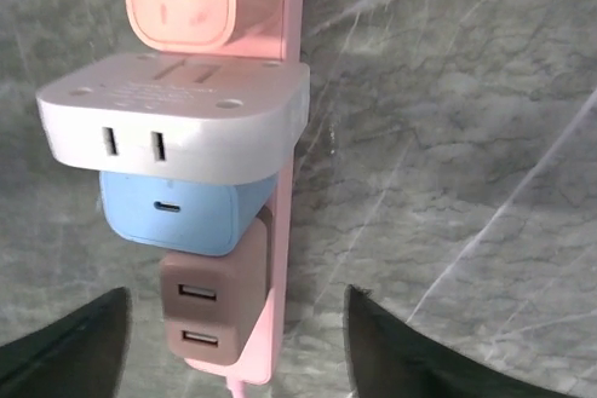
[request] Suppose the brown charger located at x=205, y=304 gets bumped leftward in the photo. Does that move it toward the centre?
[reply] No.
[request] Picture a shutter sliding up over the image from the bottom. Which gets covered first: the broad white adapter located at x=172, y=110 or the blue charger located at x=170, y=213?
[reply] The blue charger.
